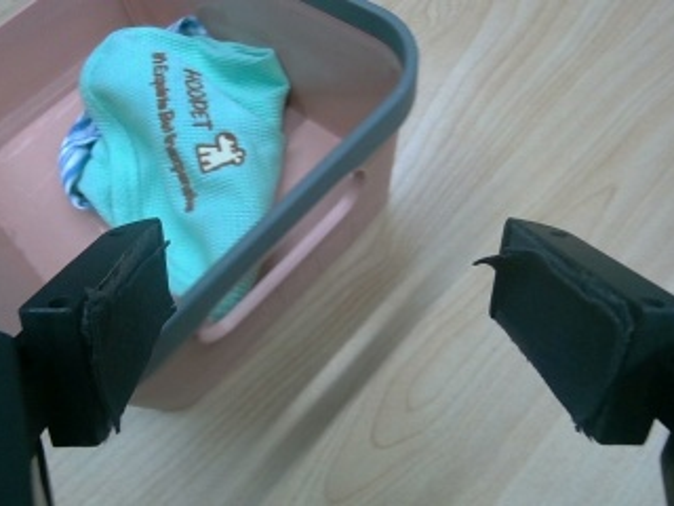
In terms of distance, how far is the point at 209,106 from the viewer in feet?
0.762

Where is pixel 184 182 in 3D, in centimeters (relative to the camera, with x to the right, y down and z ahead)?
(-7.6, -3.5, 22.2)

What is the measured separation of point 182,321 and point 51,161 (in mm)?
210

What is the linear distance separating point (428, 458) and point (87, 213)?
0.739 ft

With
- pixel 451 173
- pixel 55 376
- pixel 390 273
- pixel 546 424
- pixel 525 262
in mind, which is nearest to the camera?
pixel 55 376

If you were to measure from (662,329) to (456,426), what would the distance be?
5.66 inches

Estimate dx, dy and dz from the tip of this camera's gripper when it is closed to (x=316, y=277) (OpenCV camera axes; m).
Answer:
(-0.011, 0.010, 0.117)

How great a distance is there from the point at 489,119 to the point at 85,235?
0.242 meters

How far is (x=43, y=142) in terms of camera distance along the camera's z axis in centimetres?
28.4

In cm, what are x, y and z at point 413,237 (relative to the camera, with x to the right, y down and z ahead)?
(3.9, -0.8, 24.0)

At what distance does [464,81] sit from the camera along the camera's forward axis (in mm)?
282

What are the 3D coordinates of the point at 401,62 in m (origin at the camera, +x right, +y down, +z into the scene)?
(0.025, -0.076, 0.184)

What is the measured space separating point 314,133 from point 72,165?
14.1 centimetres

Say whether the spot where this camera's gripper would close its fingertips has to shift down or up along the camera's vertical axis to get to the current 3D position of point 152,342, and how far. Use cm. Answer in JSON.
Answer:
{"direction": "down", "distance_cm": 1.7}

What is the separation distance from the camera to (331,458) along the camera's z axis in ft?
0.648

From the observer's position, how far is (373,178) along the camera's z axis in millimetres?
206

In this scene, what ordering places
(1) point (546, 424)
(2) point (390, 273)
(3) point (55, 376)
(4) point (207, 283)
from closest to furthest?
(3) point (55, 376) → (4) point (207, 283) → (1) point (546, 424) → (2) point (390, 273)

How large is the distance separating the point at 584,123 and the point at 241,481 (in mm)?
255

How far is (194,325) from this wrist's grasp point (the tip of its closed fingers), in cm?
6.1

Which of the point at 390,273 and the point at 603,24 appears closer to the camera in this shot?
the point at 390,273

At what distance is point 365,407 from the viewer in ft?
0.674

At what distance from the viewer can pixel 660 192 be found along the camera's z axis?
0.240 m

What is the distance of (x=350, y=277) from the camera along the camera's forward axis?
0.765 feet

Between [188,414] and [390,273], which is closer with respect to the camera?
[188,414]

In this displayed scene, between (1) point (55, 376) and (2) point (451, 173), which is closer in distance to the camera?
(1) point (55, 376)

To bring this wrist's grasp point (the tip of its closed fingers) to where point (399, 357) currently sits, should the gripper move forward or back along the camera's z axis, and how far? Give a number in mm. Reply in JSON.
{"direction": "forward", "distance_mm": 102}

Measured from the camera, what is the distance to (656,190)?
24.1 cm
